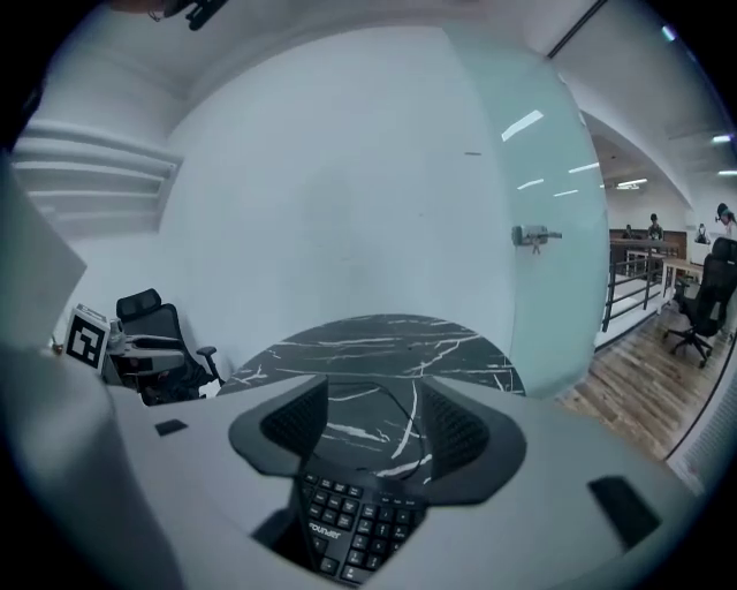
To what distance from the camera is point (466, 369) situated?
1.207 ft

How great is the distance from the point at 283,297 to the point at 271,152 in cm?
78.8

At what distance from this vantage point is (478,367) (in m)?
0.366

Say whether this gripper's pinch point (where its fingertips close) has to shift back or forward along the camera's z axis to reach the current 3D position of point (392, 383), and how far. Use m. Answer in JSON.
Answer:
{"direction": "forward", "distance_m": 0.268}

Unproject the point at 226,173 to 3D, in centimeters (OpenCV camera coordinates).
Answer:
(-87.3, -71.0, 73.3)

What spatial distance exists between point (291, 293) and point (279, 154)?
734mm

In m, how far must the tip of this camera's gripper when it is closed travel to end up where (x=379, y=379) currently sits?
0.326

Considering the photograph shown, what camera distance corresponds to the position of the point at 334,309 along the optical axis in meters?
0.843

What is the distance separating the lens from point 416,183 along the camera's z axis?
0.693 m

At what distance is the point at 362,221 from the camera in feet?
2.468

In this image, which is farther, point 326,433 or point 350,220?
point 350,220

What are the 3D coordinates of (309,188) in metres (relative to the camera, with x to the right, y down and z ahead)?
(-0.305, -0.499, 0.736)

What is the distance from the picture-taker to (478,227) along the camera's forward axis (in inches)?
27.62

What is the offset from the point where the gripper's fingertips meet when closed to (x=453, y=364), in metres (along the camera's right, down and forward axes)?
(0.207, 0.127, 0.289)

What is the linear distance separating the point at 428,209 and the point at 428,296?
1.302ft

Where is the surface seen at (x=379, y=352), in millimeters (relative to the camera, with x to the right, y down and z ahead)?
(20, 181, 514)

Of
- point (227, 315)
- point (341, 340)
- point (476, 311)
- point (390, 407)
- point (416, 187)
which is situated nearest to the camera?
point (390, 407)

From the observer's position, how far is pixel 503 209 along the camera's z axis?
0.665 m

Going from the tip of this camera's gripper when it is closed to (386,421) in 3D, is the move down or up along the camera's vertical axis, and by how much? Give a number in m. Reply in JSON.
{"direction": "down", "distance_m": 0.183}

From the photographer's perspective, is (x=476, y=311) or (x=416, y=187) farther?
(x=476, y=311)

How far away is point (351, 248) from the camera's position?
0.780 meters

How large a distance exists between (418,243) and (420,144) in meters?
0.475

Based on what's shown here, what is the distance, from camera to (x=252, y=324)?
91.0cm

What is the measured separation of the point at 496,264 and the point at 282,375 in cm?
96.8

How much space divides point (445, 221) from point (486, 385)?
0.662 metres

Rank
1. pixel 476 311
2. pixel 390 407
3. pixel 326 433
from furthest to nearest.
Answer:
1. pixel 476 311
2. pixel 390 407
3. pixel 326 433

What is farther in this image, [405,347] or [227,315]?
[227,315]
